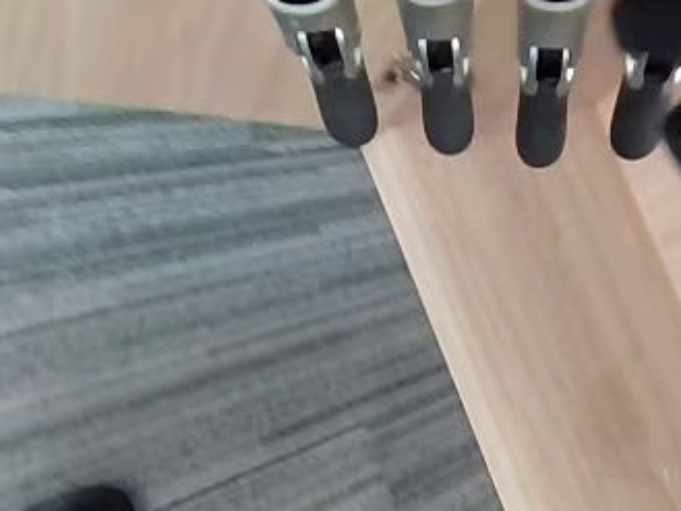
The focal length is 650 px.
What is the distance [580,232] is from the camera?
0.632 metres

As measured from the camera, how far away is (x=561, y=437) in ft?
1.829

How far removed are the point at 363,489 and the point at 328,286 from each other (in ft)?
0.604

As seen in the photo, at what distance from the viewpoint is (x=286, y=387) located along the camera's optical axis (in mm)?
569

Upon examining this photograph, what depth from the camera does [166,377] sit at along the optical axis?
54.5 centimetres

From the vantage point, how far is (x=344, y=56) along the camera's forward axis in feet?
0.489

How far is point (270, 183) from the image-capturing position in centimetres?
62.9

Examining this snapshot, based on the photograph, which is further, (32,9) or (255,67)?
(255,67)

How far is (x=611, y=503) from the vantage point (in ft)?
1.799

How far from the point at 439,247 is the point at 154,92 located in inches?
10.73

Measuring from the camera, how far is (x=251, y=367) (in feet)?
1.859

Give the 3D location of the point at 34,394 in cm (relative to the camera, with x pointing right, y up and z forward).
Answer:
(-21.5, -10.1, 51.6)

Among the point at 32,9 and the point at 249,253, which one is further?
the point at 249,253

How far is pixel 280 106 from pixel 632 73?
499mm

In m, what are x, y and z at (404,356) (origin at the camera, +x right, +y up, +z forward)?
(0.061, -0.097, 0.611)

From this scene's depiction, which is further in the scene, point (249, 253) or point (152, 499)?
point (249, 253)

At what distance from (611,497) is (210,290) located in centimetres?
40.2

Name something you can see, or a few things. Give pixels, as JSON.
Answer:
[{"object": "grey striped carpet", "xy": [102, 307]}]
